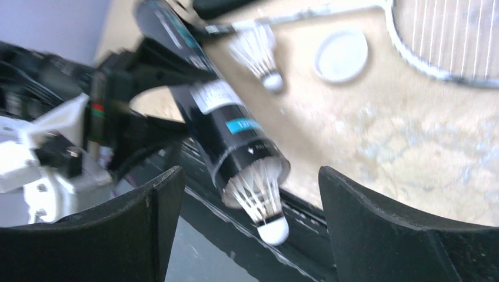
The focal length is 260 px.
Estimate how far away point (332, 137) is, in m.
0.31
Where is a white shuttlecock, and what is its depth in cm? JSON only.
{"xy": [252, 46], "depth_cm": 34.1}
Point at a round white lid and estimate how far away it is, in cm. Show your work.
Pixel: (343, 50)
Edge pixels: (316, 56), (367, 56)
Size in pixels = 367 − 316 = 51 px
True size ≈ 6.2 cm
Depth = focal length × true size ÷ size in pixels = 260 × 6.2 ÷ 51 = 31.6 cm
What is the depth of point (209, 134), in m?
0.23
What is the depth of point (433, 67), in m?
0.26
